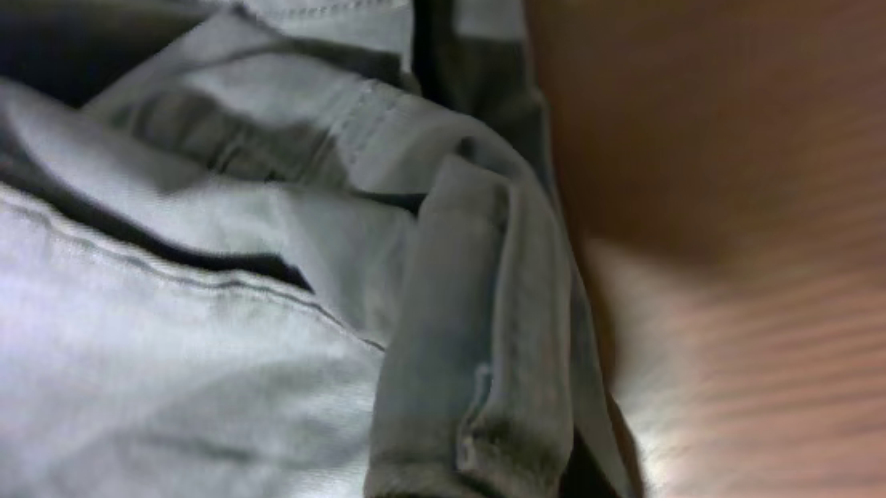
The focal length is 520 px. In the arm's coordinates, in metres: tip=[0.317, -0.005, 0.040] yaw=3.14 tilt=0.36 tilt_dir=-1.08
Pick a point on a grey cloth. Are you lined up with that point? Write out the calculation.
Grey cloth: pixel (297, 338)
Where the gripper would land: (543, 340)
Error right in the picture ≈ -0.086 m
Error up in the picture ≈ -0.008 m
Picture right, in the arm's axes = (cos(yaw), sin(yaw)) = (cos(3.14), sin(3.14)) = (-1.000, 0.002)
Picture up, in the arm's axes = (-sin(yaw), cos(yaw)) = (-0.002, -1.000)
Move = error right × picture right + error up × picture up = -0.086 × (-1.000, 0.002) + (-0.008) × (-0.002, -1.000) = (0.086, 0.008) m
Goal = tip + move = (0.317, -0.005) + (0.086, 0.008) = (0.403, 0.003) m
Length of the move = √(0.086² + 0.008²) = 0.086 m
Lined up (within 0.02 m)? 0.086 ≥ 0.02, so no
